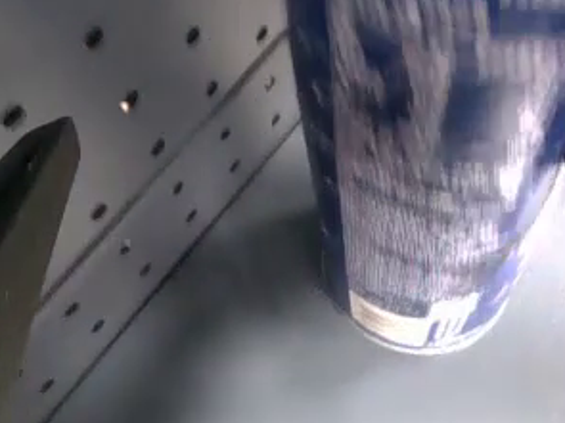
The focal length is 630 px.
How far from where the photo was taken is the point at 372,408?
0.203 meters

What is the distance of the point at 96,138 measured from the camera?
0.159m

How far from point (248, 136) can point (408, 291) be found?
8.9 cm

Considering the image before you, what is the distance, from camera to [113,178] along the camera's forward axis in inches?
6.90

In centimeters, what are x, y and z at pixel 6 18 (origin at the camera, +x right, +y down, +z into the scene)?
(-5.3, -3.8, 11.8)

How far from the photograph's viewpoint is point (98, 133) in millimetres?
158

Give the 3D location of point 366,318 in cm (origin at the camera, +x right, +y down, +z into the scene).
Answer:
(2.5, 3.2, 19.4)

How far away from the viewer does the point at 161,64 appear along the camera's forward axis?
0.163 m

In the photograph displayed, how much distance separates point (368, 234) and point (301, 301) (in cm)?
8.0

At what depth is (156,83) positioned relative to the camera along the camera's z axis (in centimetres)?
16.6

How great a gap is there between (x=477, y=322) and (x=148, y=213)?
0.343 feet

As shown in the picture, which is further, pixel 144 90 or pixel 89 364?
pixel 89 364

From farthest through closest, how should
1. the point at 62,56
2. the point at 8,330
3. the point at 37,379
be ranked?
the point at 37,379 → the point at 62,56 → the point at 8,330

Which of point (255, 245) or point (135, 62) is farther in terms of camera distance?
point (255, 245)

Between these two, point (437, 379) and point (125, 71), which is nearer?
point (125, 71)

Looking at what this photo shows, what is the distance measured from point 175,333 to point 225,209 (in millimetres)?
48

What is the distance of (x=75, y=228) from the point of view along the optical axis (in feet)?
0.571

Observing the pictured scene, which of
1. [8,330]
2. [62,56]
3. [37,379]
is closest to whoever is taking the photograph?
[8,330]

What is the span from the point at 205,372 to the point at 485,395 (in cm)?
9.0

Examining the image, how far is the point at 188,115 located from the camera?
0.187 metres

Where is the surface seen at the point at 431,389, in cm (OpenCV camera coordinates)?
(4.7, 5.6, 20.4)

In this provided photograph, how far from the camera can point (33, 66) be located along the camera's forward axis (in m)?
0.130

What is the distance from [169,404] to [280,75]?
11.6 centimetres
